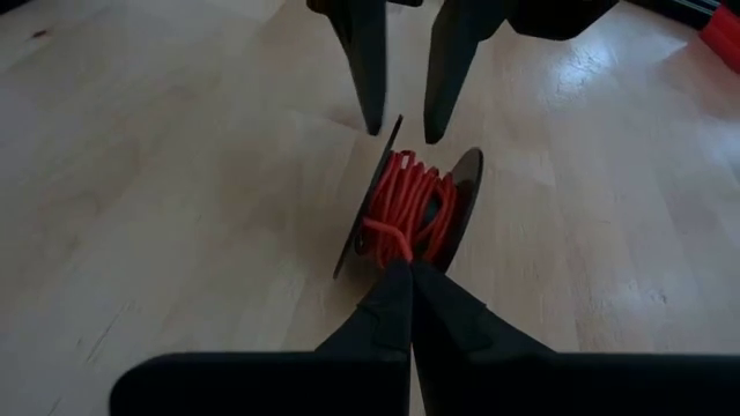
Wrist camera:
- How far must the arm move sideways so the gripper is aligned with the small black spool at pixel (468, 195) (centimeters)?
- Right by 2.5 centimeters
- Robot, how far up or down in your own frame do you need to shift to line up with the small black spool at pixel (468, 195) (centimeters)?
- Up by 1.2 centimeters
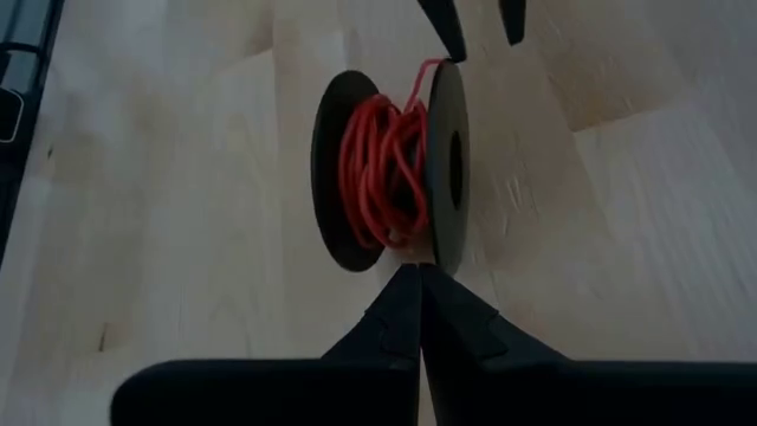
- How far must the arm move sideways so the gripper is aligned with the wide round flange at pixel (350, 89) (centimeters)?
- Left by 2.1 centimeters
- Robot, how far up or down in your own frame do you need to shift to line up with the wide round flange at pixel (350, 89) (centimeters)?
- Up by 5.0 centimeters
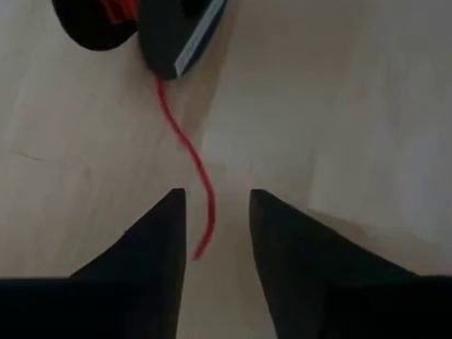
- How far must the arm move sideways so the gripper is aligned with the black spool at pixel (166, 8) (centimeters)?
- Left by 1.6 centimeters
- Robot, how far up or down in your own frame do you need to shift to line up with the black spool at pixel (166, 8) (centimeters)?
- Up by 5.8 centimeters
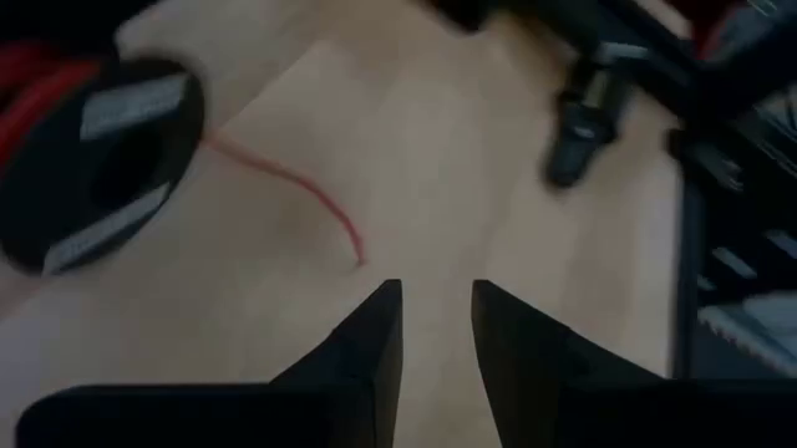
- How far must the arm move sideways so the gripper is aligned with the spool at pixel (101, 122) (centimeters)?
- Left by 8.1 centimeters
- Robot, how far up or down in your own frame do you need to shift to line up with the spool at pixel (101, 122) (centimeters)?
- Up by 4.6 centimeters
